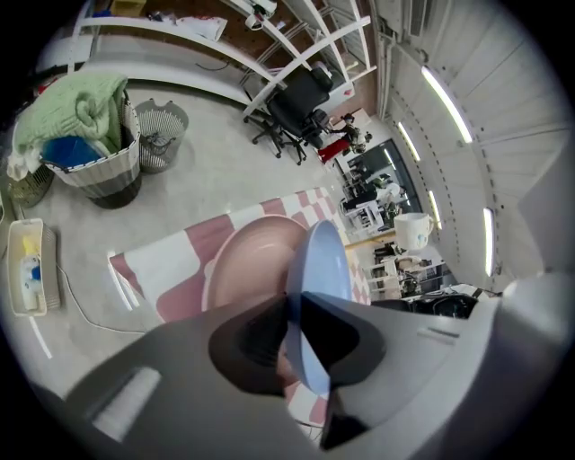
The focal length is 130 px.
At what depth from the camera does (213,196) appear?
2.768ft

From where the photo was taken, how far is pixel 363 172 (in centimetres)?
491.4

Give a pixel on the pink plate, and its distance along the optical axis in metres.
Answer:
(245, 269), 0.169 metres

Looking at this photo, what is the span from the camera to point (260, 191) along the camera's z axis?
3.989ft

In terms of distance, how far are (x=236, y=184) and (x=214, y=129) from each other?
62.2cm

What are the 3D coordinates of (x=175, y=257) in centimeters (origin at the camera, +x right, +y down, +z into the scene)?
(-12.2, 3.2, 11.6)

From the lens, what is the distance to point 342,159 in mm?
5049

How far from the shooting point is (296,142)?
1.961 meters

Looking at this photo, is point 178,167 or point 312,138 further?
point 312,138

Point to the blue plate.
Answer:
(322, 265)

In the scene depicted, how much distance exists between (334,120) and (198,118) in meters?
4.278

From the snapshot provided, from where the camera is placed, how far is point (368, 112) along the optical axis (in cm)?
355.4

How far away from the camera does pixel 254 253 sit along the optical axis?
185 mm

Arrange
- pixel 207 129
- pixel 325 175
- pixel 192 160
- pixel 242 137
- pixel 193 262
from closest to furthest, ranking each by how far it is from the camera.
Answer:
pixel 193 262, pixel 192 160, pixel 207 129, pixel 242 137, pixel 325 175

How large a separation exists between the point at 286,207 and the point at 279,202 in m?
0.020

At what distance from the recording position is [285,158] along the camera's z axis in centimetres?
181.3

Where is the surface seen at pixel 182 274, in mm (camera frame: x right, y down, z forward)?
(-114, 50, 116)

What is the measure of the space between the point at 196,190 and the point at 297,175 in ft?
4.857

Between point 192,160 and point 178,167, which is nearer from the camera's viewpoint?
point 178,167
